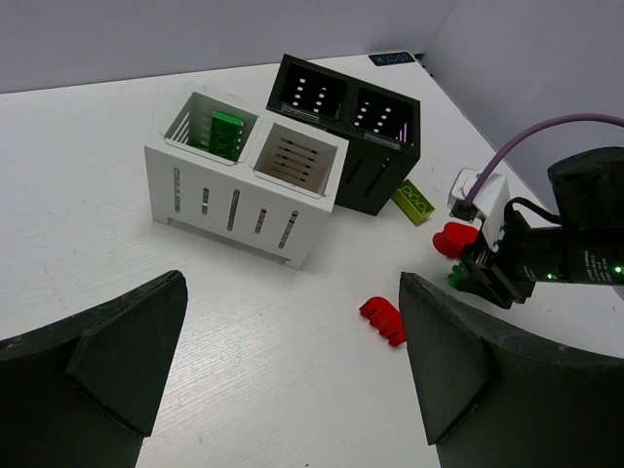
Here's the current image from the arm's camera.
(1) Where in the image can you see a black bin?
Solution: (351, 117)
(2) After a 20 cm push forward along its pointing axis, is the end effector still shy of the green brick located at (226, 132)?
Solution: Yes
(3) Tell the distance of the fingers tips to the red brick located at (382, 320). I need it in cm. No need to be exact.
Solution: Looks like 32 cm.
